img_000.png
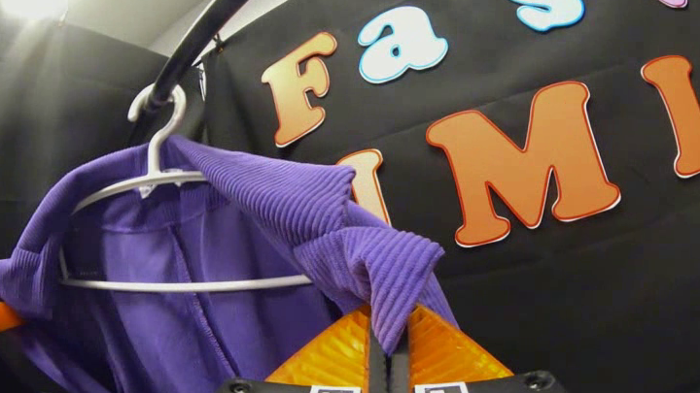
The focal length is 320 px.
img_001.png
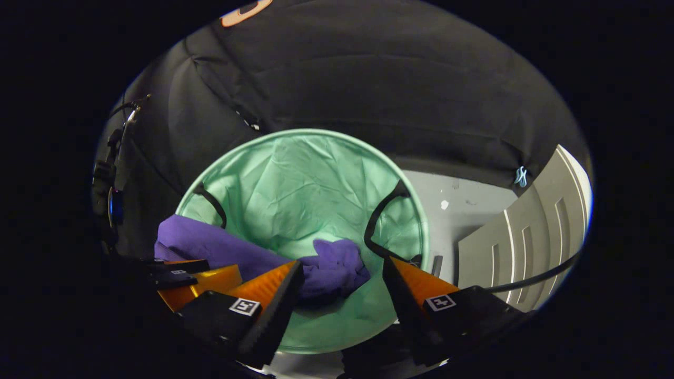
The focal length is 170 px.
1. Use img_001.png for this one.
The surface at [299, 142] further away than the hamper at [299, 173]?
nope
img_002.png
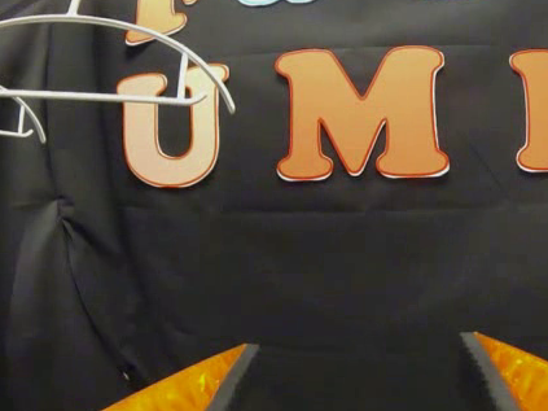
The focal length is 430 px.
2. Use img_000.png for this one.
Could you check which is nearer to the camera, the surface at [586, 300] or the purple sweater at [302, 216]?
purple sweater at [302, 216]
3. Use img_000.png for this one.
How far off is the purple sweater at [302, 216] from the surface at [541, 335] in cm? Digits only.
74.3
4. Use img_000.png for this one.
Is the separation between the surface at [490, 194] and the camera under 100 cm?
yep
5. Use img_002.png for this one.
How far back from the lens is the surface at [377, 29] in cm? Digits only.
85.9
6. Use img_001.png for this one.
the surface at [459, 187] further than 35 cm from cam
yep
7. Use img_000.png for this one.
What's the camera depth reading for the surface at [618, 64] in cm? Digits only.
44.4
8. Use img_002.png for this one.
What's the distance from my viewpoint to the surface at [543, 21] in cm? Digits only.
74.6
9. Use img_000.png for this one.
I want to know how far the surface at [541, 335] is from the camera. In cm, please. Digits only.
57.5
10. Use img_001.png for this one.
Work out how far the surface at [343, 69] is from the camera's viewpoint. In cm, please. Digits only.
46.7
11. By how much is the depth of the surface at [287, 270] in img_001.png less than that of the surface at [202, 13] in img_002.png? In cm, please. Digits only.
84.6
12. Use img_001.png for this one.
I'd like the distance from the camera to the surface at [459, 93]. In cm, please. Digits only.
41.8
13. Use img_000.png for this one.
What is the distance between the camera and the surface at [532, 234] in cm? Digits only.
57.9
